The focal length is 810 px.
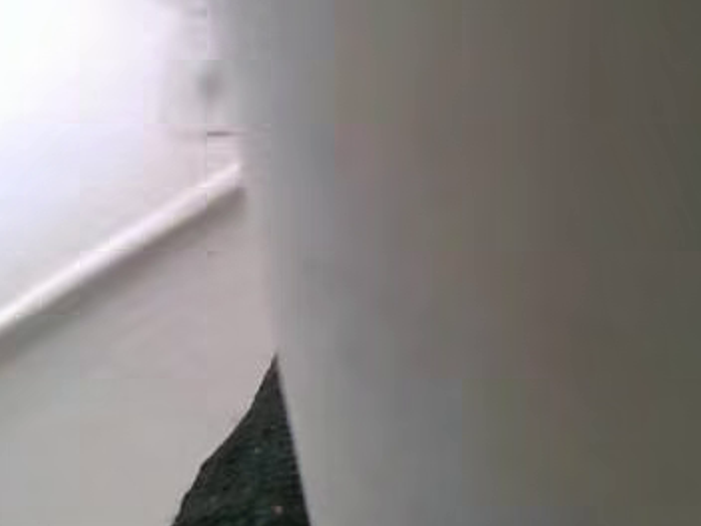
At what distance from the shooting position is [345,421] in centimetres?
6.5

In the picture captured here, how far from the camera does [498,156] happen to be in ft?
0.14

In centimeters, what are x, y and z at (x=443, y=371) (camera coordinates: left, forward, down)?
(-0.6, 5.3, 0.7)

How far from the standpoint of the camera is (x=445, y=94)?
4.4 cm

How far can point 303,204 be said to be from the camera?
0.06 metres

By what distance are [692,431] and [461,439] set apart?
1.6cm

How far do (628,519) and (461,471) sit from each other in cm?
1.2

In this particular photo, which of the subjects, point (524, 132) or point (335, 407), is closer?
point (524, 132)

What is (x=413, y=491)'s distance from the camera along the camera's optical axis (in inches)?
2.48

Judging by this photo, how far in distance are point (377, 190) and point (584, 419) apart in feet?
0.07

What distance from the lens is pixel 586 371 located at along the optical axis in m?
0.05

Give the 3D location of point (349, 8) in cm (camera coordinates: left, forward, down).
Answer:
(0.0, 4.8, -1.5)

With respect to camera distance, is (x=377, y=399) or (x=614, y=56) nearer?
(x=614, y=56)

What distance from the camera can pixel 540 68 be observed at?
4.1 cm

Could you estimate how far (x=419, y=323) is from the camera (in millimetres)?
52

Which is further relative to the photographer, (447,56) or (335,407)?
(335,407)

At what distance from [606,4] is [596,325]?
18 millimetres

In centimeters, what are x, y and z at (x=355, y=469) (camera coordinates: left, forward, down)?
(-0.1, 6.7, 1.7)

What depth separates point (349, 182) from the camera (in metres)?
0.05

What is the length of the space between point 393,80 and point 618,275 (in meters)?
0.02
